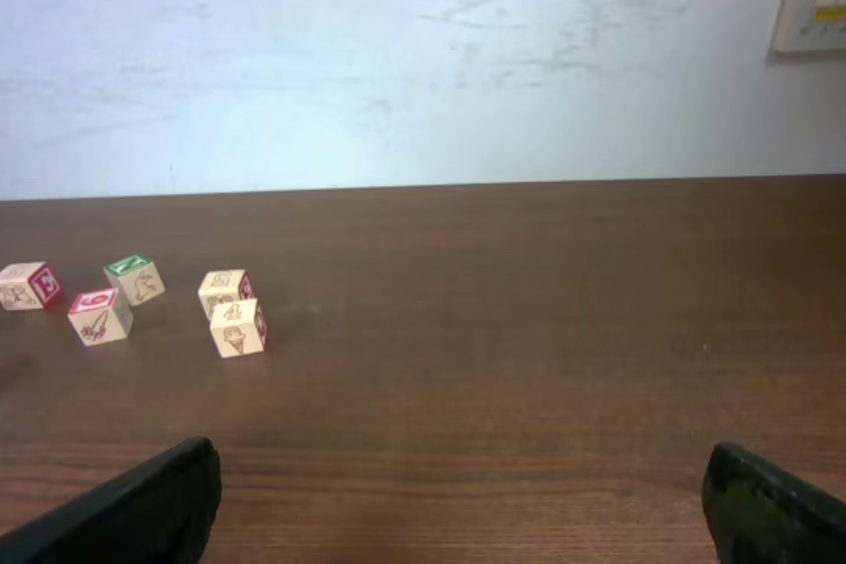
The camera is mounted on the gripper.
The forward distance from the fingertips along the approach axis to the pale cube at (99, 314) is 26.0 cm.
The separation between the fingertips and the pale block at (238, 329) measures 30.9 cm.
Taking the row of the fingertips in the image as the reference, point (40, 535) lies below it.
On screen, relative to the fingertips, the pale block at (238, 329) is higher.
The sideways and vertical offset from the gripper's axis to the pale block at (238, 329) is 15.9 cm left and 11.1 cm down.
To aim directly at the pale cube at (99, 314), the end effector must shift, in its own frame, down.
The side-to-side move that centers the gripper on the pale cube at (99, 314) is 27.2 cm left.
